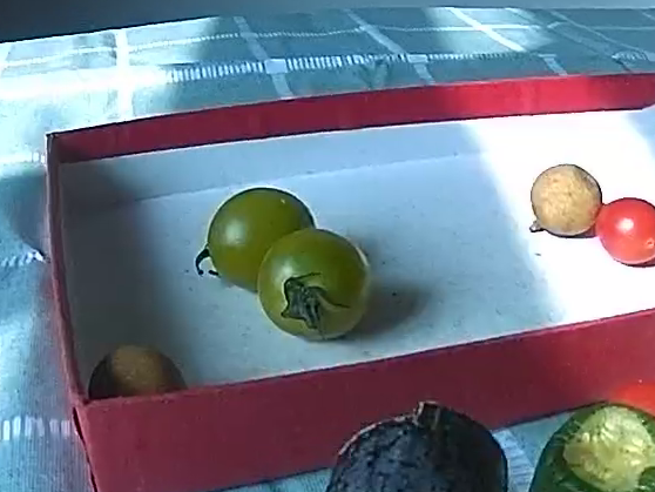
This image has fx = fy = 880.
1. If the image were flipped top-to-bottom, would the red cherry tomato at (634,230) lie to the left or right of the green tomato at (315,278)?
right
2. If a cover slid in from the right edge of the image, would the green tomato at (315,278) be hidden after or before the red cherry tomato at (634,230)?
after
